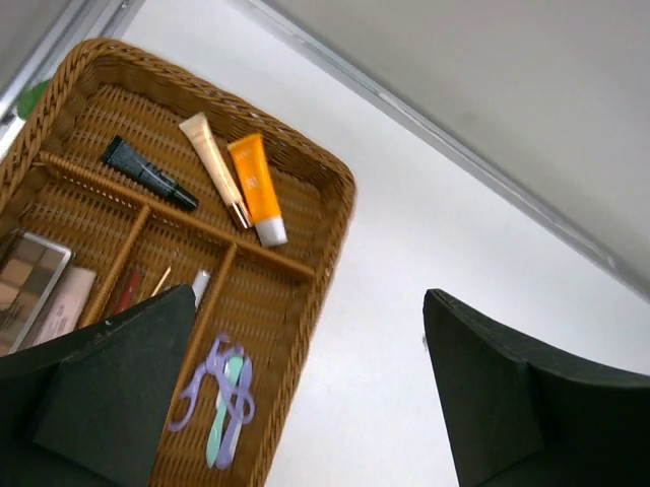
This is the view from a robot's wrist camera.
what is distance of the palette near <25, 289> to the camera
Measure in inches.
12.5 inches.
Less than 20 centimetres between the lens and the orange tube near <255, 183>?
No.
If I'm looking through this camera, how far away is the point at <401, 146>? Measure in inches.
21.3 inches.
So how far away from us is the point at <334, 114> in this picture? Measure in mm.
501 millimetres.
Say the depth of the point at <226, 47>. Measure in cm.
44.9 centimetres.
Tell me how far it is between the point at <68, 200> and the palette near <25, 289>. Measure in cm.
9.0 centimetres.
